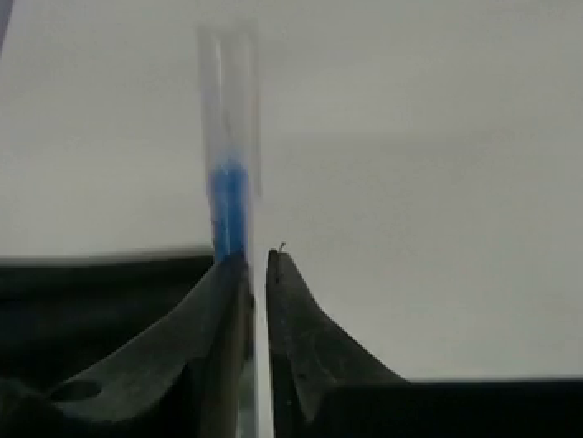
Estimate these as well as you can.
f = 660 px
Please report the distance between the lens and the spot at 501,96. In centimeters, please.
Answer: 31.0
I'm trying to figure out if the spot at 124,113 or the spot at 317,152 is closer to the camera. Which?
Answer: spot at 317,152
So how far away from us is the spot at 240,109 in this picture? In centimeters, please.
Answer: 40.4
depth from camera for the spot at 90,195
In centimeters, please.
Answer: 50.1
